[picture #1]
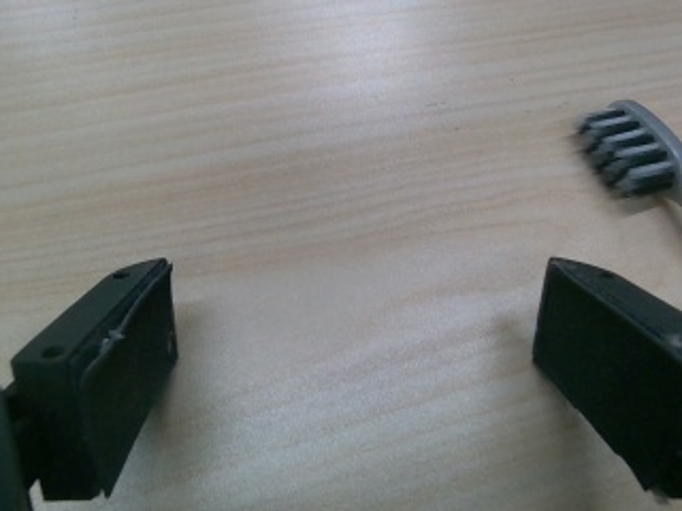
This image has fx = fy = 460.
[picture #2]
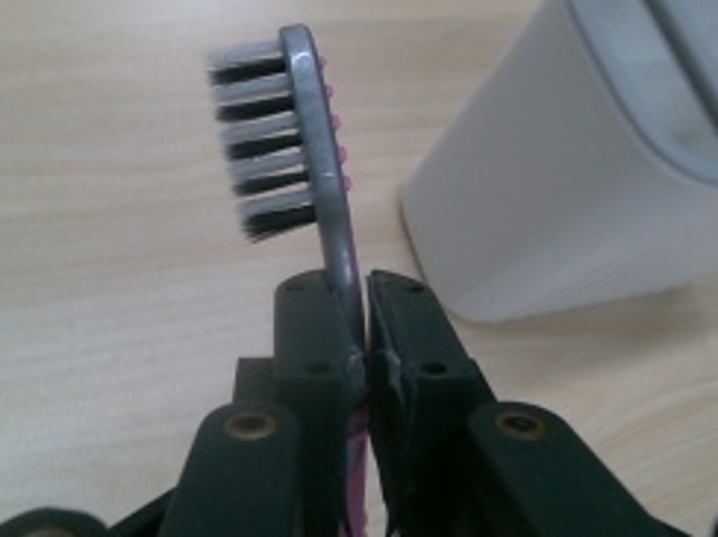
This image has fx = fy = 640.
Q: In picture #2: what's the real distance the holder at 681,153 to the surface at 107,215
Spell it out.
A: seventeen centimetres
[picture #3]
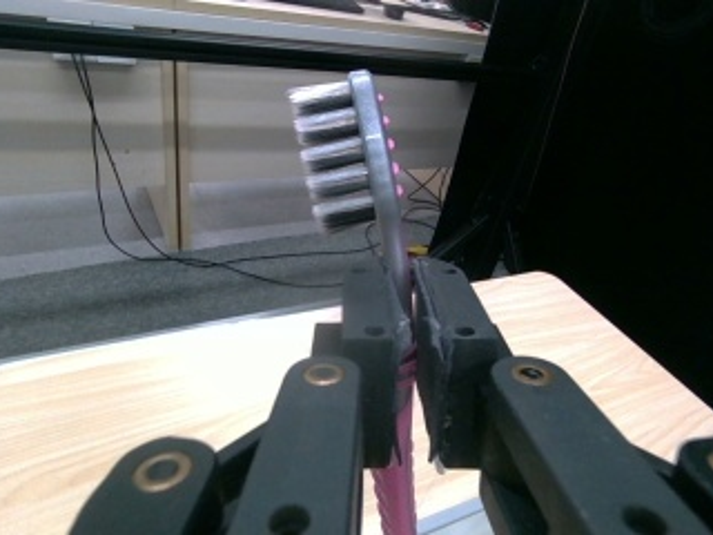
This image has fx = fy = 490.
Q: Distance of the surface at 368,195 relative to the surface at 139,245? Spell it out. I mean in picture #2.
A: ten centimetres
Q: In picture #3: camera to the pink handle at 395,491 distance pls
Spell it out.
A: ten centimetres
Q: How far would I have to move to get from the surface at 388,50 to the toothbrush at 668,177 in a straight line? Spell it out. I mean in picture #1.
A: nine centimetres
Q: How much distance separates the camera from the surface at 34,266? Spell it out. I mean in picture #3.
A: one hundred forty centimetres
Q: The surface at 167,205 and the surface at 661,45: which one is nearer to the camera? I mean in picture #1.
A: the surface at 167,205
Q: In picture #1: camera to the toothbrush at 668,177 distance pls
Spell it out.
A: twelve centimetres
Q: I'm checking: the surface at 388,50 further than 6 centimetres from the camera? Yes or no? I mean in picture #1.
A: yes
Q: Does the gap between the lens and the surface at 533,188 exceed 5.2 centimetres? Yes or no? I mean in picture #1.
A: yes
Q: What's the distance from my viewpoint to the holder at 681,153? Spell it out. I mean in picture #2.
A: sixteen centimetres
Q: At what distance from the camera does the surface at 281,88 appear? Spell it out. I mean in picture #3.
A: one hundred forty centimetres
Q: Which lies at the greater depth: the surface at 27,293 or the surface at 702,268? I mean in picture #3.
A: the surface at 27,293
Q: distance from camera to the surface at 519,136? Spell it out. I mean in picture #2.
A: nineteen centimetres
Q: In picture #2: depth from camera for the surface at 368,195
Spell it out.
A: twenty-six centimetres
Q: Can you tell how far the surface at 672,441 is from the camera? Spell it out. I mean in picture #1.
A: six centimetres
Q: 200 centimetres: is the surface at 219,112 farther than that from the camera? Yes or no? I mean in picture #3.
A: no
